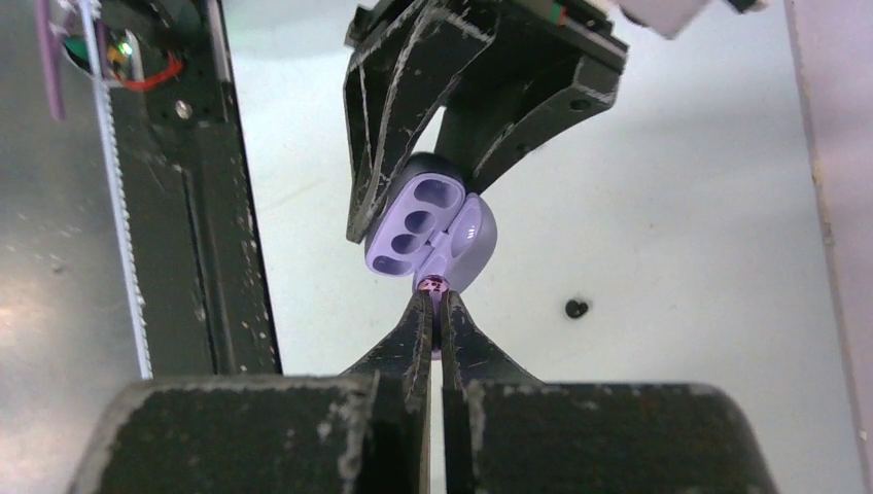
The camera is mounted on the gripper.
the lilac charging case located at (431,237) width across = 5 cm
depth reading for the lilac charging case located at (431,237) = 20 cm
